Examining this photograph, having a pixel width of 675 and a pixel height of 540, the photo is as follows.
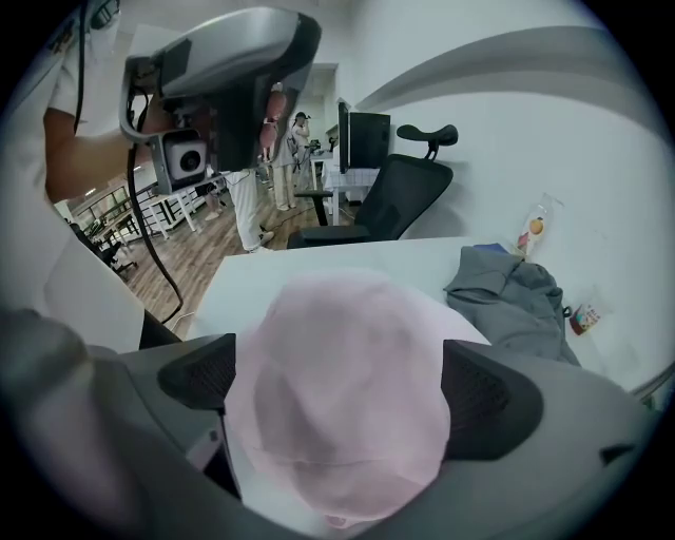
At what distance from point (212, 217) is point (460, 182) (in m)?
3.807

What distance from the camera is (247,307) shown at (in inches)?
11.30

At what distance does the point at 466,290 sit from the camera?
0.218 meters

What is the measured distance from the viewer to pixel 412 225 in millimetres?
1179

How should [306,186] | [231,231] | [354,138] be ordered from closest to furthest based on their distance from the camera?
[354,138], [231,231], [306,186]

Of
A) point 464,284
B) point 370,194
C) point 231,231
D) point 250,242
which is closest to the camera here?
point 464,284

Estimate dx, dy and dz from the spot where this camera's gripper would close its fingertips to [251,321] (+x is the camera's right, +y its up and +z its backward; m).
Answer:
(-0.145, -0.049, -0.157)

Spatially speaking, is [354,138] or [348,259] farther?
[354,138]

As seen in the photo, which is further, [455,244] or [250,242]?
[250,242]

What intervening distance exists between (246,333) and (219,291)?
0.147 m

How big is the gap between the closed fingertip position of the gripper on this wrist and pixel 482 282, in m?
0.256

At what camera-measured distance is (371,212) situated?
933 mm

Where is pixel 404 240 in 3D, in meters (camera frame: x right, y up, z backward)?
(0.205, 0.071, -0.442)

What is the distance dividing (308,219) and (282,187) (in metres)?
0.886

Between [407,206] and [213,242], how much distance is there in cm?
250.7

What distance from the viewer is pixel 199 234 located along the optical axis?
2.246 m

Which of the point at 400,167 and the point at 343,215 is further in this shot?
the point at 343,215

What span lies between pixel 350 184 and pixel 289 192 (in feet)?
5.673

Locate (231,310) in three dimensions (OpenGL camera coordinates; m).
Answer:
(-0.207, -0.091, -0.281)

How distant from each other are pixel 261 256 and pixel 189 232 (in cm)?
329.6

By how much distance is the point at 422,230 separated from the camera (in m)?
1.067

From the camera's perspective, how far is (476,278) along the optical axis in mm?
213

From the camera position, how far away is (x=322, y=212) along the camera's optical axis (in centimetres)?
106.6

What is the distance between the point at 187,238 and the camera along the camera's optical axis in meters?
2.195

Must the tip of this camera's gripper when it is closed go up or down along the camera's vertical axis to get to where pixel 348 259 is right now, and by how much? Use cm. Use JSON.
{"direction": "up", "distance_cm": 6.5}

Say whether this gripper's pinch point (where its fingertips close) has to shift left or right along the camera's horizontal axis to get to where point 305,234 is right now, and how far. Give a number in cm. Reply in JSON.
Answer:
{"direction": "left", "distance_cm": 8.6}

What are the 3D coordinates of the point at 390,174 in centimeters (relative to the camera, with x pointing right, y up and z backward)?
(33.3, 53.9, -84.5)
